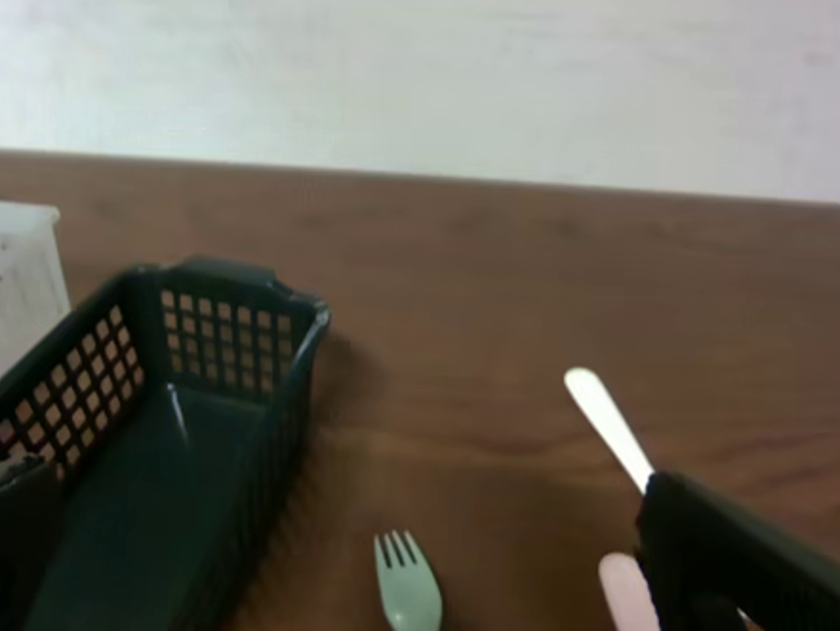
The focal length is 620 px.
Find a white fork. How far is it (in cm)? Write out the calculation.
Position in the image: (412, 599)
Endpoints: (379, 586), (433, 577)
Apparent size = √((433 - 379)² + (586 - 577)²) = 55 px
Real size ≈ 2.5 cm
Distance from the camera = focal length · real size / apparent size = 620 · 2.5 / 55 = 28.2 cm
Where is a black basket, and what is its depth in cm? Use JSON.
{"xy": [153, 395], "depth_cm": 37.2}
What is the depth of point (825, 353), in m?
0.397
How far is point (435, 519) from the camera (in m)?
0.308
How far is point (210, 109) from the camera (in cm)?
59.9
